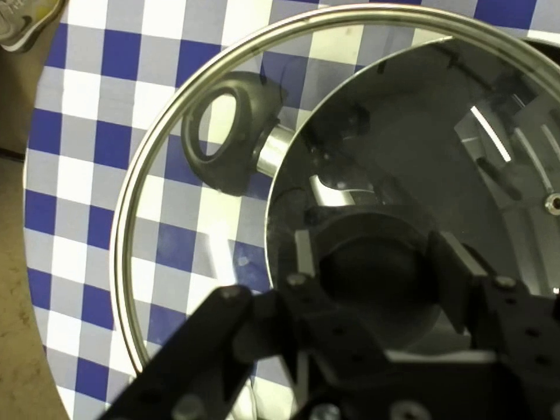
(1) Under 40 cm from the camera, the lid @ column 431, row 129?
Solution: yes
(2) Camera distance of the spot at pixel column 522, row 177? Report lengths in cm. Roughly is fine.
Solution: It's about 20 cm away.
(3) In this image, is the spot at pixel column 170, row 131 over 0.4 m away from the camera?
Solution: no
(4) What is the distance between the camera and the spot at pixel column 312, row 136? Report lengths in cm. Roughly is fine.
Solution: Roughly 21 cm from the viewpoint.
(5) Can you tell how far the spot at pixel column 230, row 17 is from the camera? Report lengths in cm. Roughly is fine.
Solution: 39 cm.
